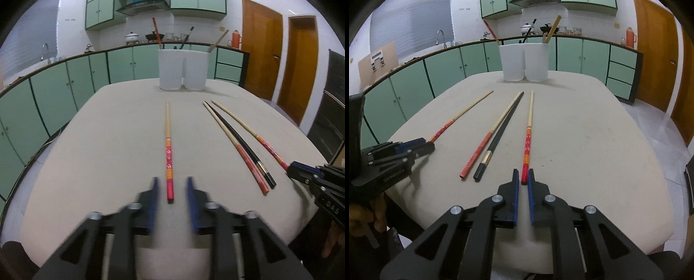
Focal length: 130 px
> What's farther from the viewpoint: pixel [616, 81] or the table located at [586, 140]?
Pixel [616, 81].
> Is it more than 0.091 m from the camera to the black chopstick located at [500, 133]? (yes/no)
Yes.
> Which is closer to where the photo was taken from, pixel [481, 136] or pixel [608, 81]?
Pixel [481, 136].
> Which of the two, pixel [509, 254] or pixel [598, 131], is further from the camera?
Pixel [598, 131].
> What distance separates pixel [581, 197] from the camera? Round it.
0.11 m.
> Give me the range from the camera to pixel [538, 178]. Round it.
0.13 m.
